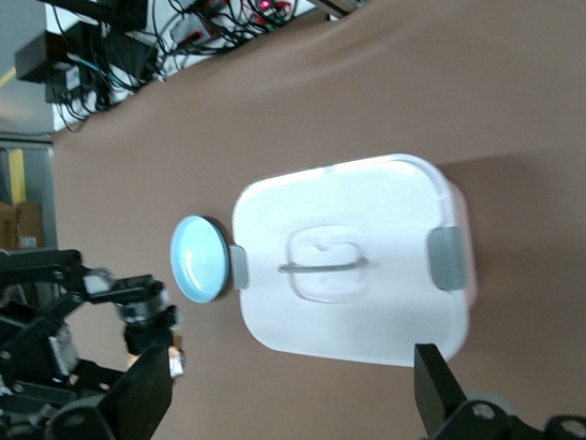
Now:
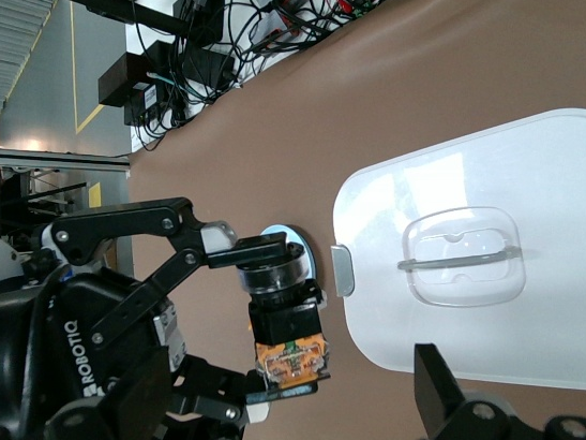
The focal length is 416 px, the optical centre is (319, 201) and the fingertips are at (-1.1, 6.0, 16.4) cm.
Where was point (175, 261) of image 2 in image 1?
[65, 300]
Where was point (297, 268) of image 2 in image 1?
[158, 302]
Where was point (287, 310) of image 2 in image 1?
[149, 332]
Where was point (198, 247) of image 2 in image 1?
[82, 290]
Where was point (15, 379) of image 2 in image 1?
out of view
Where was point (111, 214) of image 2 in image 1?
[14, 269]
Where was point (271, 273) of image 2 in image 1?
[137, 308]
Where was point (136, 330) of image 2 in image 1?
[36, 347]
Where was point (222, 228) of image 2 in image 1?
[103, 274]
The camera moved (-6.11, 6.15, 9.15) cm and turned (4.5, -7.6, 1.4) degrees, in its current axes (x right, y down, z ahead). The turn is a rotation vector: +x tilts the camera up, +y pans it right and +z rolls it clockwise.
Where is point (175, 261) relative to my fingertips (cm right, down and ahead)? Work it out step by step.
In image 1: (65, 300)
Lens distortion: small
Without the rotation = (65, 300) rotated by (-4.5, 7.6, -1.4) degrees = (134, 333)
Parallax in y = 333 − 261 = 72 px
Pixels from centre = 333 − 201 = 132 px
Depth = (focal length × move down − pixels from centre × move ahead) ÷ parallax = (416 × 6.15 − 132 × 9.15) ÷ 72 = (2558.4 − 1207.8) ÷ 72 = 1350.6 ÷ 72 = 18.8 cm
Right of the camera = (x − centre x) × depth ÷ focal length = (175 − 319) × 18.8 ÷ 416 = -6.5 cm
Down from the camera = (y − centre y) × depth ÷ focal length = (261 − 201) × 18.8 ÷ 416 = 2.7 cm
From the fingertips = (right, down, depth) − fingertips = (-6.5, 2.7, 18.8) − (-1.1, 6.0, 16.4) = (-5.4, -3.3, 2.4) cm
Is that point where the fingertips would close? no
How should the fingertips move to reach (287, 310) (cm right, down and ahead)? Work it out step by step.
In image 1: (149, 332)
Lens distortion: small
Without the rotation = (149, 332) rotated by (-4.5, 7.6, -1.4) degrees = (210, 366)
Parallax in x = 210 − 287 = -77 px
Pixels from centre = 210 − 319 = -109 px
Depth = (focal length × move right − pixels from centre × move ahead) ÷ parallax = (416 × (-6.11) − (-109) × 9.15) ÷ (-77) = (-2541.76 − (-997.35)) ÷ (-77) = -1544.41 ÷ (-77) = 20.1 cm
Right of the camera = (x − centre x) × depth ÷ focal length = (287 − 319) × 20.1 ÷ 416 = -1.5 cm
Down from the camera = (y − centre y) × depth ÷ focal length = (310 − 201) × 20.1 ÷ 416 = 5.3 cm
From the fingertips = (right, down, depth) − fingertips = (-1.5, 5.3, 20.1) − (-1.1, 6.0, 16.4) = (-0.4, -0.7, 3.7) cm
Is that point where the fingertips would close? no
